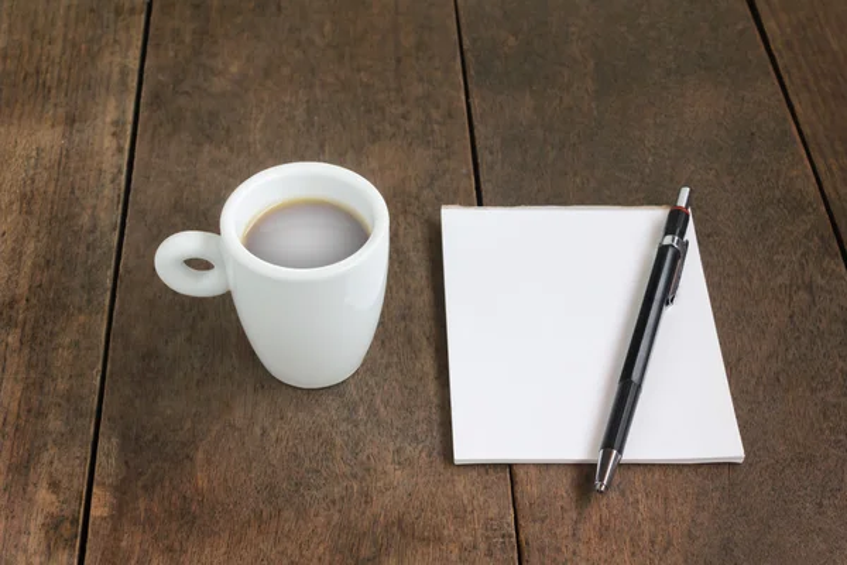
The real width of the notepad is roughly 114 mm.
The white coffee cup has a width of 65 mm.
